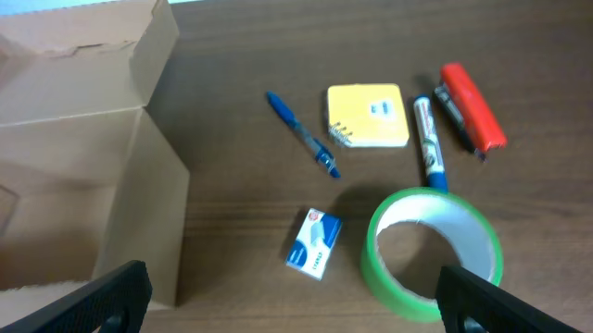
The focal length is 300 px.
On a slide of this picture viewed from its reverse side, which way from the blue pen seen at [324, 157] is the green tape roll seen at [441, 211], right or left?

Left.

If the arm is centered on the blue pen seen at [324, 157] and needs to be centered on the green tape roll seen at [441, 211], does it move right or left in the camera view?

Right.

